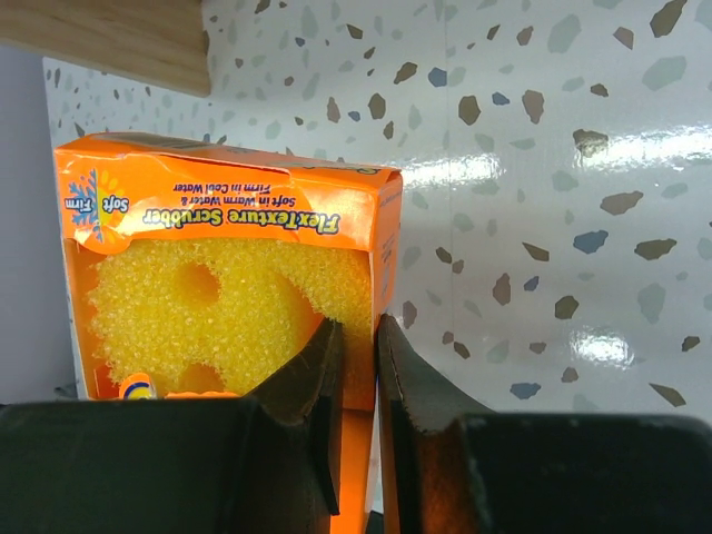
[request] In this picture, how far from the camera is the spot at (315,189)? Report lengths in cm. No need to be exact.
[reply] 12 cm
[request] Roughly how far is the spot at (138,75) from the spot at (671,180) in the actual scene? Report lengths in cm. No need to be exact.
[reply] 39 cm
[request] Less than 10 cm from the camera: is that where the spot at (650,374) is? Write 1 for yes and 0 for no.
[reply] 0
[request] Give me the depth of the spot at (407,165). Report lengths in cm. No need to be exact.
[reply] 31 cm
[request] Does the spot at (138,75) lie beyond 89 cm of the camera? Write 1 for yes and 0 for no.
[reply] 0
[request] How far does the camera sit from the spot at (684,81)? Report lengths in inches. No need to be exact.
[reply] 9 in
